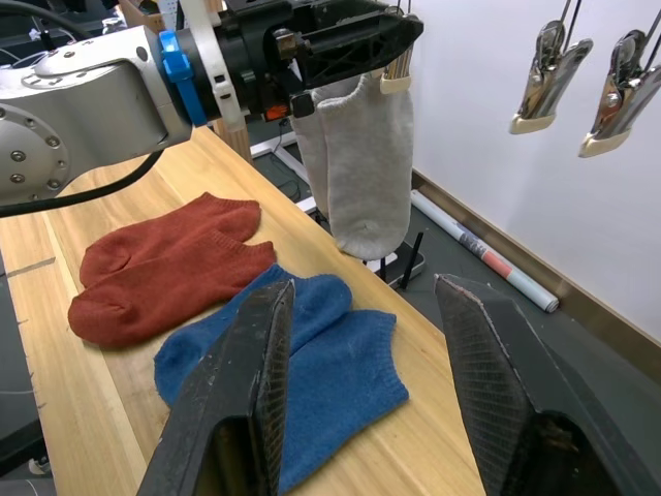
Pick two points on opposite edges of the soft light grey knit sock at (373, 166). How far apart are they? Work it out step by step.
Actual size ≈ 7.3 cm
Edge pixels: (327, 172), (411, 162)
Size in the image = sqrt((411 - 327)^2 + (172 - 162)^2) = 85 px
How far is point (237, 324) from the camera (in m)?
0.08
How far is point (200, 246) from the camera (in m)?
0.40
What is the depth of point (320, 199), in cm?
41.1
